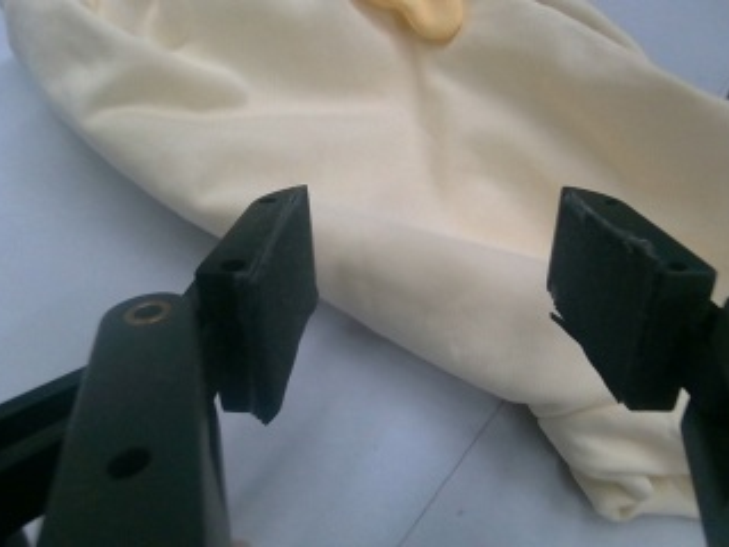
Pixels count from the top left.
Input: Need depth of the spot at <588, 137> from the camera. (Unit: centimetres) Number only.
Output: 16.2
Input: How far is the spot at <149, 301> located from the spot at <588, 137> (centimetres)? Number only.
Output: 14.6
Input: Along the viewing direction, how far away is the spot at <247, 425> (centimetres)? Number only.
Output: 13.9
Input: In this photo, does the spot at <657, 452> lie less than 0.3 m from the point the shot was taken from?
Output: Yes
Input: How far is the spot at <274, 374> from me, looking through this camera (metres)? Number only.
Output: 0.085
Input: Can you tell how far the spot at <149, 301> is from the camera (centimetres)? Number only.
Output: 7.8
